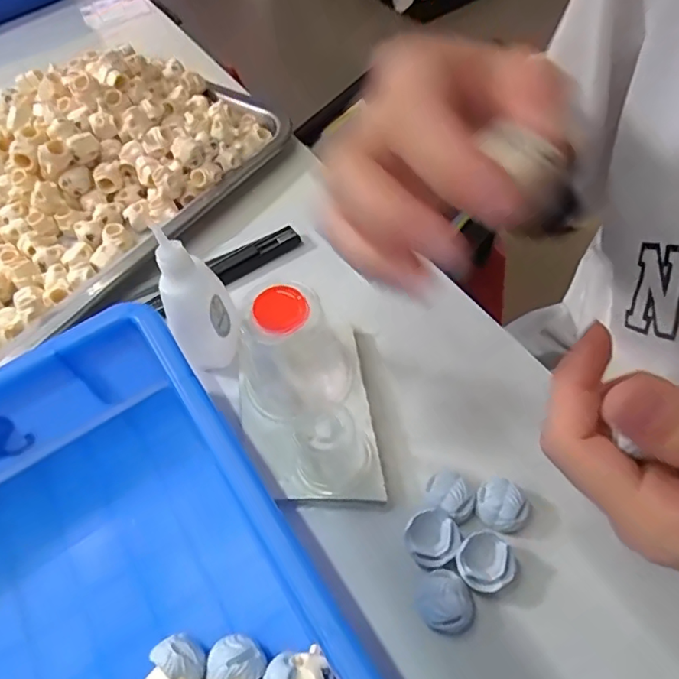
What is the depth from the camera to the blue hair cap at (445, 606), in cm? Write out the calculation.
Opposite edges: (444, 568), (444, 635)
Real size parallel to the image plane ~ 2.9 cm
Size in the image = 635 - 568 = 67 px
Focal length ~ 530 px
Depth = focal length * real size / size in the image = 530 * 2.9 / 67 = 22.9 cm
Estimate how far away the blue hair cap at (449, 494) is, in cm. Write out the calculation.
Opposite edges: (427, 482), (474, 509)
Real size parallel to the image plane ~ 2.6 cm
Size in the image = sqrt((474 - 427)**2 + (509 - 482)**2) = 54 px
Depth = focal length * real size / size in the image = 530 * 2.6 / 54 = 25.5 cm
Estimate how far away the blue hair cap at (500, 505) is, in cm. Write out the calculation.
Opposite edges: (475, 507), (532, 507)
Real size parallel to the image plane ~ 2.6 cm
Size in the image = 532 - 475 = 57 px
Depth = focal length * real size / size in the image = 530 * 2.6 / 57 = 24.2 cm
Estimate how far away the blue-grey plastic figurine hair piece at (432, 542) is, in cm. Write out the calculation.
Opposite edges: (432, 508), (432, 570)
Real size parallel to the image plane ~ 2.9 cm
Size in the image = 570 - 508 = 62 px
Depth = focal length * real size / size in the image = 530 * 2.9 / 62 = 24.8 cm
